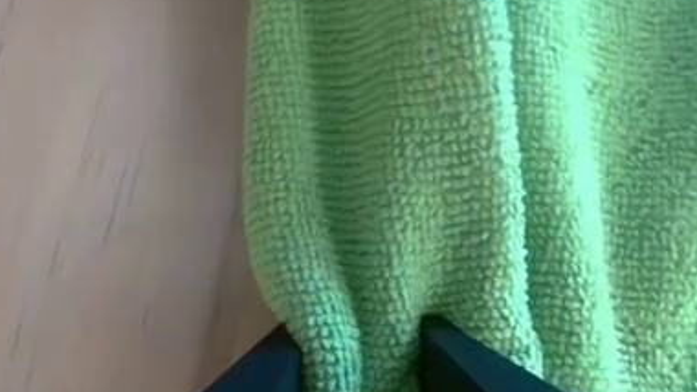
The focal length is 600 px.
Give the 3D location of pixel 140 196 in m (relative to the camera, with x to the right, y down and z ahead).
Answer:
(-0.035, 0.000, 0.099)

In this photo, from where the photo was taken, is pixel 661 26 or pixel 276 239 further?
pixel 661 26

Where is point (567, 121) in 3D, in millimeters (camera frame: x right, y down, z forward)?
(39, -13, 110)

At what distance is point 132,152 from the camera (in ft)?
0.327

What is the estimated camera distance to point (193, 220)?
0.100 metres

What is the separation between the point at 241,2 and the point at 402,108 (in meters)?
0.036

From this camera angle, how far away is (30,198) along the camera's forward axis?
0.096 metres

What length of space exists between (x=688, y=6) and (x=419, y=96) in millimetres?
65

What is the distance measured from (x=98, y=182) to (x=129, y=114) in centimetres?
1.3

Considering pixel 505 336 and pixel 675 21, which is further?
pixel 675 21

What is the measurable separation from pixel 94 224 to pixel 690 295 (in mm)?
106

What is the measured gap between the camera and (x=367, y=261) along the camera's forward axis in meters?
0.092

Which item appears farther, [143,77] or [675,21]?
[675,21]

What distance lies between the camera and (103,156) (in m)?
0.099

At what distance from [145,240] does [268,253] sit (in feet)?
0.078

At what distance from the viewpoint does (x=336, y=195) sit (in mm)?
95

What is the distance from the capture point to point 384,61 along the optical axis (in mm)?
98

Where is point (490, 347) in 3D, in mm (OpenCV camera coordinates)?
(22, 24, 92)

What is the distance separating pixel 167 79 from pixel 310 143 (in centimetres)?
2.9

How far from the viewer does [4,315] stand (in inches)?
3.62

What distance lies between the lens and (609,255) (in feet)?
0.359
